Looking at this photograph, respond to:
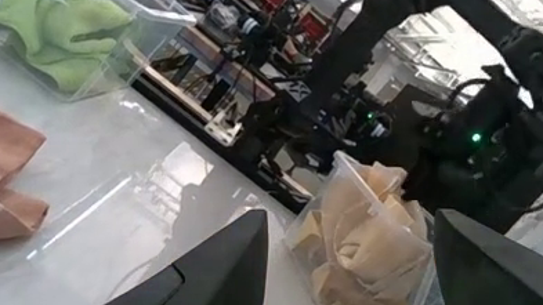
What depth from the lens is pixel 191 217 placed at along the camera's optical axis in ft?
1.75

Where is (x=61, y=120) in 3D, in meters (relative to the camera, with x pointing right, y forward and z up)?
(-0.232, 0.520, 0.035)

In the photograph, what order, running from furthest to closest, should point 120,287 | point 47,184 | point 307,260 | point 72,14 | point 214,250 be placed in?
point 307,260, point 72,14, point 47,184, point 120,287, point 214,250

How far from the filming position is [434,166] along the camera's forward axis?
0.62 metres

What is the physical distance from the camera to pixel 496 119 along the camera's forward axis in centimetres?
55.5

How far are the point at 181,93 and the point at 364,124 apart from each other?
1311mm

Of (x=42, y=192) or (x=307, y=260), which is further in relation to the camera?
(x=307, y=260)

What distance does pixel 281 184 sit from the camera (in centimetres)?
76.4

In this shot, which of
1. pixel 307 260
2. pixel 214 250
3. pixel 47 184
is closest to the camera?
pixel 214 250

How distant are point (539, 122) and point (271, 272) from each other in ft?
1.23

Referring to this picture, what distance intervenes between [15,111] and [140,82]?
29.2 centimetres

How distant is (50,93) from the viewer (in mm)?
557

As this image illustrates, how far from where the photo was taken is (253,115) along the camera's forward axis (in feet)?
2.56

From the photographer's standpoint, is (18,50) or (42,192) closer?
(42,192)

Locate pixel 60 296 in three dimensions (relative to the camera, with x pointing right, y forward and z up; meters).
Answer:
(-0.147, 0.326, -0.100)

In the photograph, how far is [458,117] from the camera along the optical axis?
0.58m

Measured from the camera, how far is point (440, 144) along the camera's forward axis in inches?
23.76

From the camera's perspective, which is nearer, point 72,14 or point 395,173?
point 72,14

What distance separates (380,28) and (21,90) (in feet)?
1.62

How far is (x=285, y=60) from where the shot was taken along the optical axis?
5.949 ft

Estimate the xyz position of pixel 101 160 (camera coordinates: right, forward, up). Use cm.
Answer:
(-18.3, 50.6, -0.9)

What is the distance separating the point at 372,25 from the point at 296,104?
0.17m

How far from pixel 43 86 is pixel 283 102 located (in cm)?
34.6
